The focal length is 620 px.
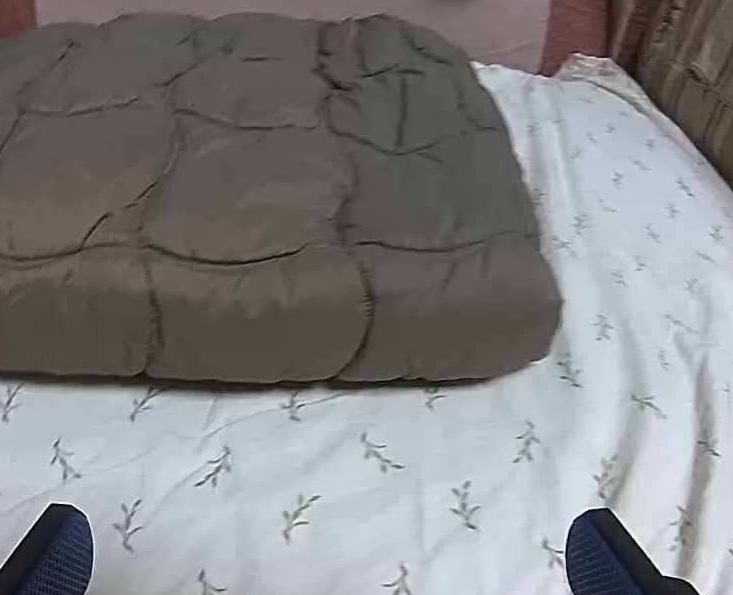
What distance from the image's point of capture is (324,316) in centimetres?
28.0

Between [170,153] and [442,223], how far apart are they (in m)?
0.14

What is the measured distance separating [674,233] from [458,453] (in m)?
0.32

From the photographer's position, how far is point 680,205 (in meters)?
0.52

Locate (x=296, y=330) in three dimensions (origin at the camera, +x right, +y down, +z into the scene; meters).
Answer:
(-0.032, 0.015, 0.282)

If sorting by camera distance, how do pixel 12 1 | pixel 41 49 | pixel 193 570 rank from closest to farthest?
pixel 193 570 < pixel 41 49 < pixel 12 1

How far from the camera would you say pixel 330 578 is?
248mm

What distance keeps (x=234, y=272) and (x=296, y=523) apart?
0.12 metres

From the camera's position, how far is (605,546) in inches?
3.81

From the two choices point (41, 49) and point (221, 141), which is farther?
point (41, 49)

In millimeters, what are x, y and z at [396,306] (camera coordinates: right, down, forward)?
(14, 4, 283)

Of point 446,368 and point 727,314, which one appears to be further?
point 727,314

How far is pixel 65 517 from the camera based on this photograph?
0.10m

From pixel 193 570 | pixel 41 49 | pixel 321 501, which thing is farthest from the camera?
pixel 41 49

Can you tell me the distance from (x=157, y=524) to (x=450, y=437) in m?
0.15

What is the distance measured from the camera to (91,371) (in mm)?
287

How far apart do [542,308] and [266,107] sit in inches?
7.48

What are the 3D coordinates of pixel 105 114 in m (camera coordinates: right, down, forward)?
(-0.142, -0.104, 0.310)

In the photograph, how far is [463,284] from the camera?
0.945 ft

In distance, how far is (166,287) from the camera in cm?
26.8

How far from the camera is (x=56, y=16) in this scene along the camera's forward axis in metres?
0.62

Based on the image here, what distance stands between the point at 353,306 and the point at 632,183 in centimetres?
37.5

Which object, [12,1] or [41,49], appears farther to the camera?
[12,1]
